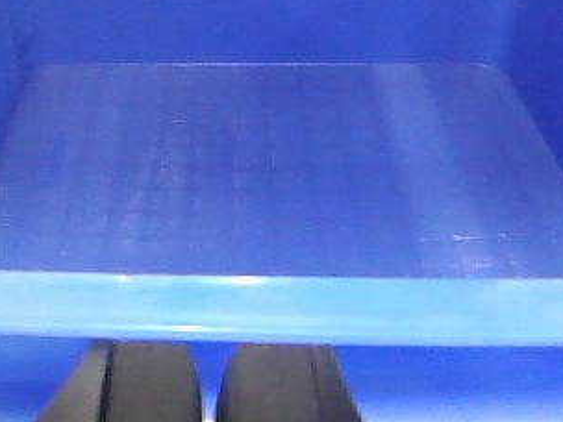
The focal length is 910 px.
blue crate position in the image: <167, 295>
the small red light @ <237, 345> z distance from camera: Not visible.
